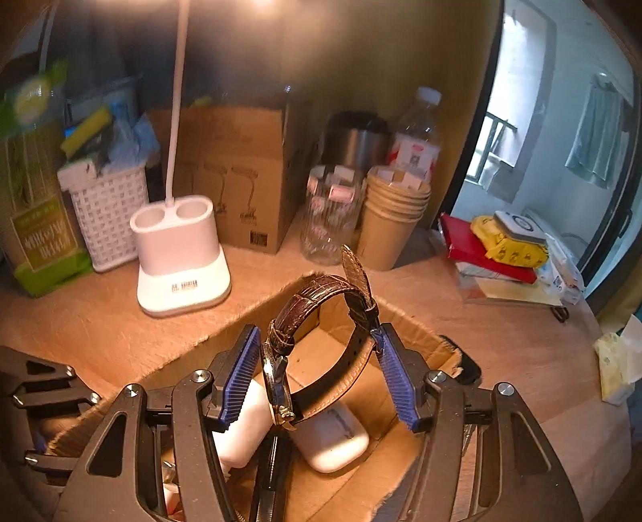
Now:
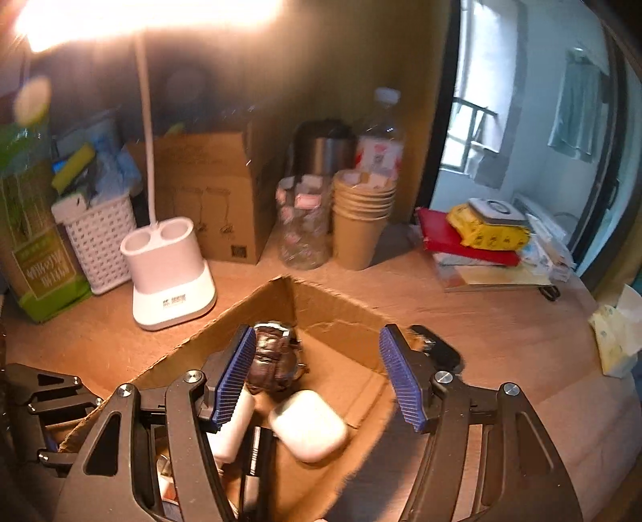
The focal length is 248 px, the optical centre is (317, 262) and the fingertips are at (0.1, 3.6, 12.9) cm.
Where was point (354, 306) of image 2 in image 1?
[390, 311]
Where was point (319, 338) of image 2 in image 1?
[343, 342]
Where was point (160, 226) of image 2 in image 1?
[176, 204]
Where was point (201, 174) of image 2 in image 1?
[227, 152]
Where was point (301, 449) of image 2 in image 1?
[318, 458]
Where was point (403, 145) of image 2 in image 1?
[439, 149]
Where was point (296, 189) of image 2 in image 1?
[327, 180]
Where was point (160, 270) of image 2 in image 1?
[172, 251]
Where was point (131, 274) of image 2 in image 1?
[138, 253]
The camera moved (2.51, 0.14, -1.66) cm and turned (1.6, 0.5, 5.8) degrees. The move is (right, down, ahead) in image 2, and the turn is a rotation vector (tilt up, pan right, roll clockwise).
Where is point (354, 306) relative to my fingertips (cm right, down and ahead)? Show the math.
Same point in image 1: (390, 311)
Lens distortion: small
With the camera's turn undone = (390, 311) rotated by (-1.6, -0.5, -5.8) degrees = (393, 311)
Shift in x = 393 - 354 = 39 px
Pixels from centre = 393 - 317 = 76 px
Depth = (focal length · move right - pixels from centre · move ahead) / shift = (248 · 2.51 - 76 · (-1.66)) / 39 = (622.48 - (-126.16)) / 39 = 748.64 / 39 = 19.2 cm
Right of the camera = (x - centre x) · depth / focal length = (354 - 317) · 19.2 / 248 = 2.9 cm
Down from the camera = (y - centre y) · depth / focal length = (306 - 262) · 19.2 / 248 = 3.4 cm
From the fingertips = (right, down, depth) - fingertips = (2.9, 3.4, 19.2) - (0.1, 3.6, 12.9) = (2.8, -0.2, 6.3) cm
Would closing now pinch that exact spot? no
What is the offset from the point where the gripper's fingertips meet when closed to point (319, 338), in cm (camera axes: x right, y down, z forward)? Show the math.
Same point in image 1: (343, 342)
Lens distortion: small
With the camera's turn undone = (343, 342) rotated by (-1.6, -0.5, -5.8) degrees = (349, 347)
Shift in x = 349 - 319 = 30 px
Pixels from centre = 349 - 317 = 32 px
Depth = (focal length · move right - pixels from centre · move ahead) / shift = (248 · 2.51 - 32 · (-1.66)) / 30 = (622.48 - (-53.12)) / 30 = 675.6 / 30 = 22.5 cm
Right of the camera ≈ 0.2 cm
Down from the camera ≈ 7.1 cm
From the fingertips = (right, down, depth) - fingertips = (0.2, 7.1, 22.5) - (0.1, 3.6, 12.9) = (0.1, 3.5, 9.6) cm
Would closing now pinch that exact spot? no
